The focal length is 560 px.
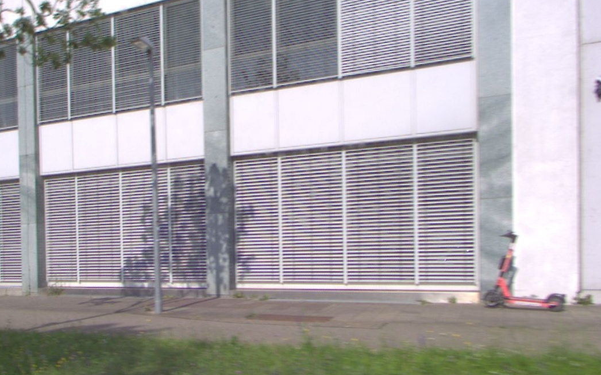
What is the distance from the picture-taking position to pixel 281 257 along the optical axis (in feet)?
38.8

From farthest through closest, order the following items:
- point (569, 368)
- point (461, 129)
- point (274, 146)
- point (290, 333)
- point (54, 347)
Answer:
point (274, 146), point (461, 129), point (290, 333), point (54, 347), point (569, 368)

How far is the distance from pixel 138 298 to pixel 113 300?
54cm

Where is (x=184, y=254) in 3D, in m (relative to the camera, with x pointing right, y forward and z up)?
(-2.62, 12.49, -1.44)

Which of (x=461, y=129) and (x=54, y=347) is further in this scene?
(x=461, y=129)

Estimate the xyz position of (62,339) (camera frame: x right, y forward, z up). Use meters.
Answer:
(-2.84, 6.31, -1.73)

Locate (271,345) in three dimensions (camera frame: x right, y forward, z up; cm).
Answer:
(-29, 573, -157)

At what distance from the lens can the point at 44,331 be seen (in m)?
6.77

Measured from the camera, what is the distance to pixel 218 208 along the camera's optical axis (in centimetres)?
1205

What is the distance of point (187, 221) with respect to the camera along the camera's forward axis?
495 inches

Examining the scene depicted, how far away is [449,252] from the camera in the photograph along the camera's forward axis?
10912mm

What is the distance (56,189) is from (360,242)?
787 centimetres

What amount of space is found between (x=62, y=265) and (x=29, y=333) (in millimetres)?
7289

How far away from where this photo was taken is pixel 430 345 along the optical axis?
563 cm

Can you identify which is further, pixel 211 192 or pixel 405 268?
pixel 211 192

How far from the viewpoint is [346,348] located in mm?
5560

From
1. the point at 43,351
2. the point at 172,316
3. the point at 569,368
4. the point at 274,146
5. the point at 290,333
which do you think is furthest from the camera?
the point at 274,146

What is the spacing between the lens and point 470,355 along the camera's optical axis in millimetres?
5250

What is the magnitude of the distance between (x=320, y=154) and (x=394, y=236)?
85.6 inches

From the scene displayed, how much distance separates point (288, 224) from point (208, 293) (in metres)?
2.26

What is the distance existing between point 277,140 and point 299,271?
2664 millimetres

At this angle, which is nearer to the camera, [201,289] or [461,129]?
[461,129]

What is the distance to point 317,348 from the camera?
222 inches
